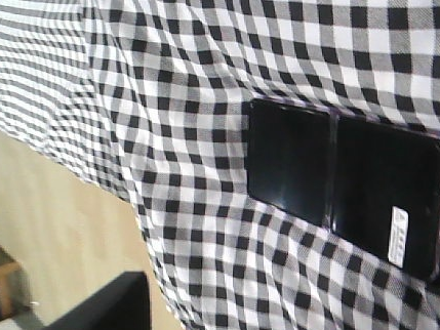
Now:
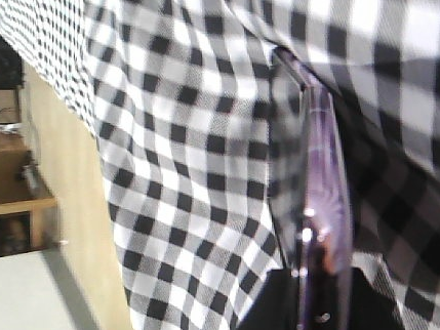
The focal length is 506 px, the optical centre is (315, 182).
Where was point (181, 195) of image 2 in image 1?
[196, 178]
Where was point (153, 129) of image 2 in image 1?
[169, 135]
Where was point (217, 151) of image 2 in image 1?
[220, 141]
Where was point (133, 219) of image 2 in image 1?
[164, 204]
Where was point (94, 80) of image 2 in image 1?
[111, 112]
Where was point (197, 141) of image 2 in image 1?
[205, 137]
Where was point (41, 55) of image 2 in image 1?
[9, 115]
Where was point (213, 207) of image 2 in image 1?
[222, 181]
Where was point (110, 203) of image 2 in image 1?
[143, 198]
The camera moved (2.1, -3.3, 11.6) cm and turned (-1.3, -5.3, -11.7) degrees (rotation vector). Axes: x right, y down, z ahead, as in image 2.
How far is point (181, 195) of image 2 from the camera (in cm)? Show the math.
Match in image 1: (196, 178)
Lens distortion: small
Corrected for the turn = (196, 178) rotated by (1.3, 5.3, 11.7) degrees = (248, 148)
Parallax in x = 248 - 181 = 67 px
Pixels from centre = 248 - 315 = -67 px
Depth = (focal length · move right - pixels from centre · move ahead) / parallax = (506 · 2.1 - (-67) · 11.6) / 67 = (1062.6 - (-777.2)) / 67 = 1839.8 / 67 = 27.5 cm
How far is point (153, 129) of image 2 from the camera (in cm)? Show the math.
Match in image 1: (169, 135)
Lens distortion: small
Corrected for the turn = (169, 135) rotated by (1.3, 5.3, 11.7) degrees = (231, 101)
Parallax in x = 231 - 153 = 78 px
Pixels from centre = 231 - 315 = -84 px
Depth = (focal length · move right - pixels from centre · move ahead) / parallax = (506 · 2.1 - (-84) · 11.6) / 78 = (1062.6 - (-974.4)) / 78 = 2037 / 78 = 26.1 cm
